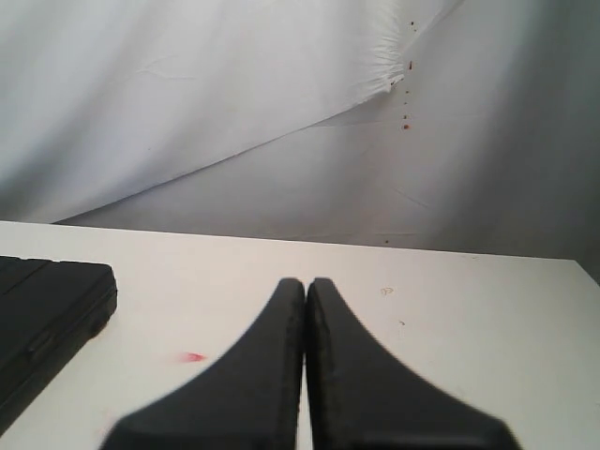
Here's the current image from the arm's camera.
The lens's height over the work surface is 12.5 inches.
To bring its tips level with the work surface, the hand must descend 9.4 inches.
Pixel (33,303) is 2.3 inches above the work surface.
